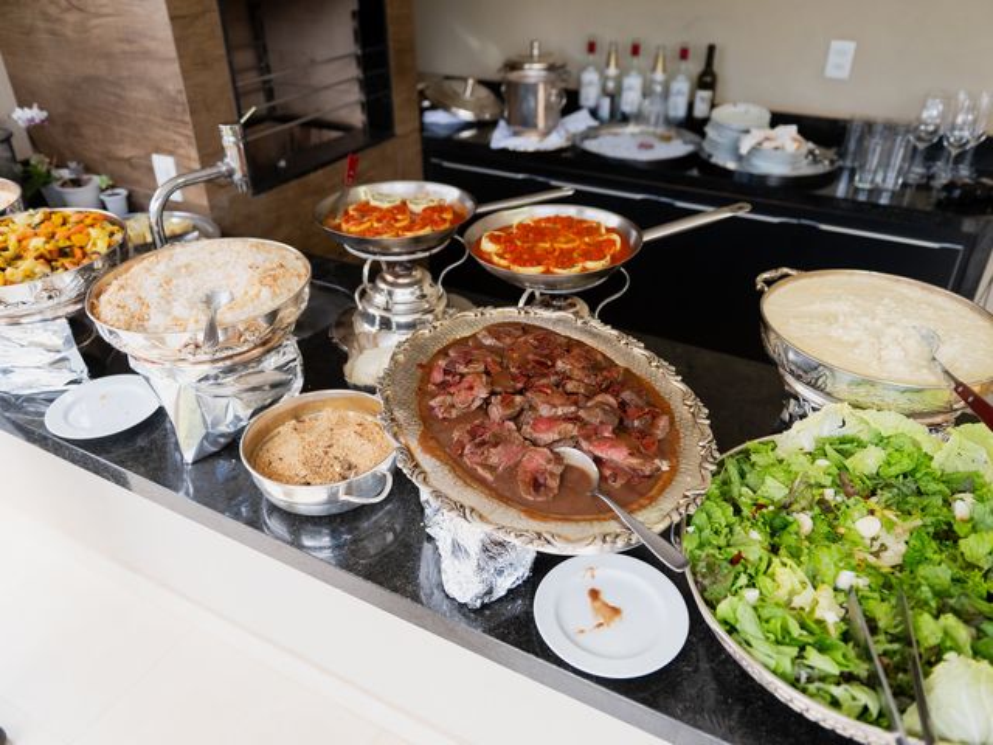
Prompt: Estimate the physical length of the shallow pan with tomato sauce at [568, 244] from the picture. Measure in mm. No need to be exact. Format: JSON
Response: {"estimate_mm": 426}

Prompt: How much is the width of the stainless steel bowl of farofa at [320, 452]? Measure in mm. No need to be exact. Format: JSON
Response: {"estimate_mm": 191}

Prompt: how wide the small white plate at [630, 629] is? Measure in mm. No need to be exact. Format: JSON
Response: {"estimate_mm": 174}

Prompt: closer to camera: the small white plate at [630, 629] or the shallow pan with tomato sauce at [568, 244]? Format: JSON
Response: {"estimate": "small white plate"}

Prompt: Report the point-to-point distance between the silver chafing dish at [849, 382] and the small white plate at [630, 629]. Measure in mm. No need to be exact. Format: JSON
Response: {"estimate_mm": 396}

